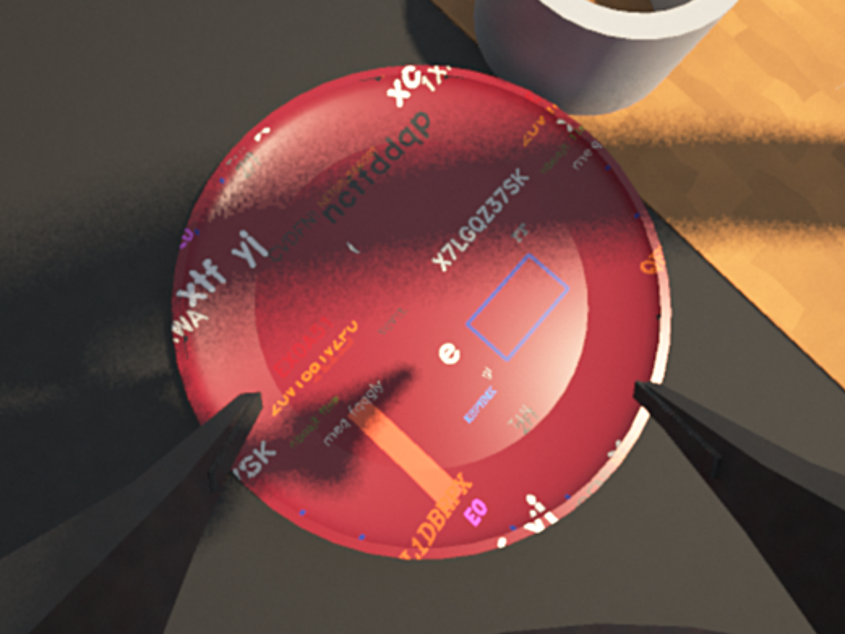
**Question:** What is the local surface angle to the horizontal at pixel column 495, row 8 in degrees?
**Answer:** 90 deg

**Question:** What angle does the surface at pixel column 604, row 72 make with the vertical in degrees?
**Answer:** 0 deg

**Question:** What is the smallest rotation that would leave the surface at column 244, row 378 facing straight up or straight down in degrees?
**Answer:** 20 deg

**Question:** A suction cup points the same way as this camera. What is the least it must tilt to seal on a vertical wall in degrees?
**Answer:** 82 deg

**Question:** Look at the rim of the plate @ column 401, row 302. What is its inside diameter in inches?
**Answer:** 7 inches

